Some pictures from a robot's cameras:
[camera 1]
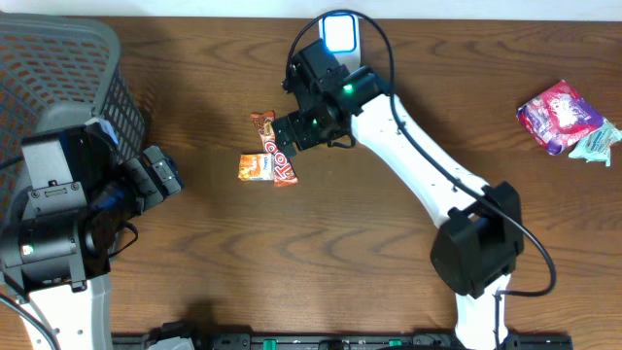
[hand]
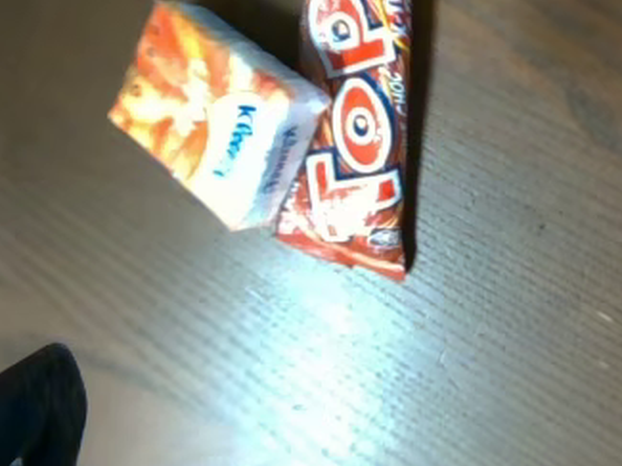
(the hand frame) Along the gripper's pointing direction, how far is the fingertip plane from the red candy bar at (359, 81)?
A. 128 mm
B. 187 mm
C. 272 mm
A

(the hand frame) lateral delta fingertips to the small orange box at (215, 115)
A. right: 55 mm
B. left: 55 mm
B

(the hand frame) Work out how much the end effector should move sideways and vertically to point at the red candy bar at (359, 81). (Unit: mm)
Left: 7 mm, up: 7 mm.

